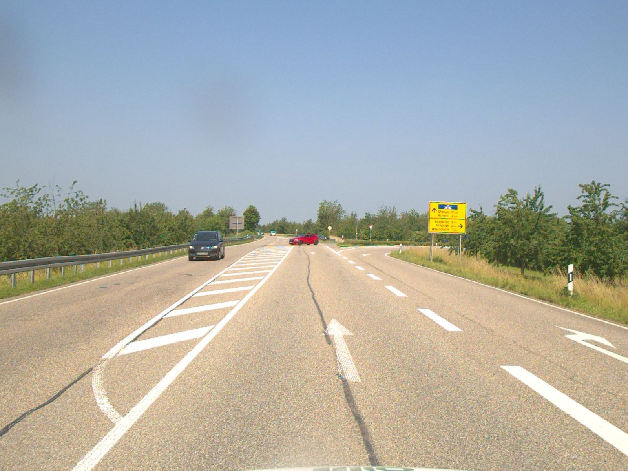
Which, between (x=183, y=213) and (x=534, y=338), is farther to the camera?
(x=183, y=213)

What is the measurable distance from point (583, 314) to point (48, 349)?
11720 millimetres

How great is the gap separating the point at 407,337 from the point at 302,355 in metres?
2.30

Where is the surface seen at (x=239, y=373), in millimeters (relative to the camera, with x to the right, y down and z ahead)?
(-855, 1502, 7272)

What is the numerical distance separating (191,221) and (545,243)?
43422mm

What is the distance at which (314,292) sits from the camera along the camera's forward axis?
58.5 feet

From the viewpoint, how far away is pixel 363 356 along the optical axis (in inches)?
327

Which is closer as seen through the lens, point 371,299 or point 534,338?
point 534,338

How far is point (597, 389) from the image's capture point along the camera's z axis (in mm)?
6654

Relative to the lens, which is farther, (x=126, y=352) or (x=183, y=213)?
(x=183, y=213)

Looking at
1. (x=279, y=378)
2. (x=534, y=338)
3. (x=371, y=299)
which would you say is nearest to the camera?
(x=279, y=378)

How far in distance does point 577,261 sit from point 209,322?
3069 centimetres

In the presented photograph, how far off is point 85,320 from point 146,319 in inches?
43.1

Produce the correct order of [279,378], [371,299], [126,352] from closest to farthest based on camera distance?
[279,378]
[126,352]
[371,299]

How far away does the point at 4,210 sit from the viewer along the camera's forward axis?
1466 inches

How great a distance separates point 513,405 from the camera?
618cm

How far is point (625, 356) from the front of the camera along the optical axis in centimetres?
885

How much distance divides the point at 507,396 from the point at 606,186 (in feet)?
113

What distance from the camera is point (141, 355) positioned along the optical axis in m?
8.31

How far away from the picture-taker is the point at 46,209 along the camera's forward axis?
127 feet

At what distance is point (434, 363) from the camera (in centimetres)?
797

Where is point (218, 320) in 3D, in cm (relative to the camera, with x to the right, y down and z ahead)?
(-175, 149, 1163)

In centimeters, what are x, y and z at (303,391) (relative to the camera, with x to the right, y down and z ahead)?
(-10, 153, 654)
